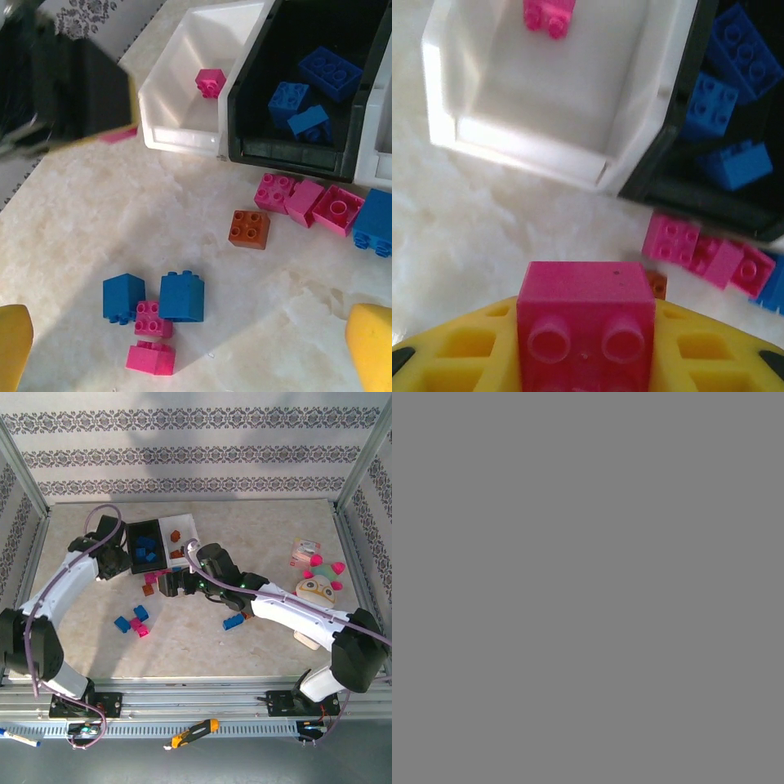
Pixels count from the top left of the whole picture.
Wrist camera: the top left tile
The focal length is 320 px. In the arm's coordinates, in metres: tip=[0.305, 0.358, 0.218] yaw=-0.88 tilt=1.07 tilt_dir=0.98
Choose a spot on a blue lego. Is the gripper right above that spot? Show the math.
Blue lego: at (381, 221)
Where the gripper would land: (307, 366)
Offset right in the image ≈ 0.078 m
Offset up in the image ≈ 0.094 m
Image right, in the arm's axes = (cos(yaw), sin(yaw)) = (cos(-0.88), sin(-0.88)) = (0.637, -0.771)
Image up, in the arm's axes = (-sin(yaw), cos(yaw)) = (0.771, 0.637)
Move = offset right * image right + offset up * image up = 0.078 * (0.637, -0.771) + 0.094 * (0.771, 0.637) = (0.122, 0.000) m
Target = tip + move = (0.305, 0.358) + (0.122, 0.000) = (0.427, 0.358) m
Length of the move = sqrt(0.122^2 + 0.000^2) = 0.122 m
Lined up (within 0.02 m)? 0.122 >= 0.02, so no
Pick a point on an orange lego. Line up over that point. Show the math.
Orange lego: at (251, 229)
Where the gripper would land: (307, 366)
Offset right in the image ≈ -0.026 m
Offset up in the image ≈ 0.113 m
Image right, in the arm's axes = (cos(yaw), sin(yaw)) = (cos(-0.88), sin(-0.88)) = (0.637, -0.771)
Image up, in the arm's axes = (-sin(yaw), cos(yaw)) = (0.771, 0.637)
Move = offset right * image right + offset up * image up = -0.026 * (0.637, -0.771) + 0.113 * (0.771, 0.637) = (0.071, 0.092) m
Target = tip + move = (0.305, 0.358) + (0.071, 0.092) = (0.376, 0.450) m
Length of the move = sqrt(0.071^2 + 0.092^2) = 0.116 m
Lined up already (within 0.02 m)? 0.116 >= 0.02, so no
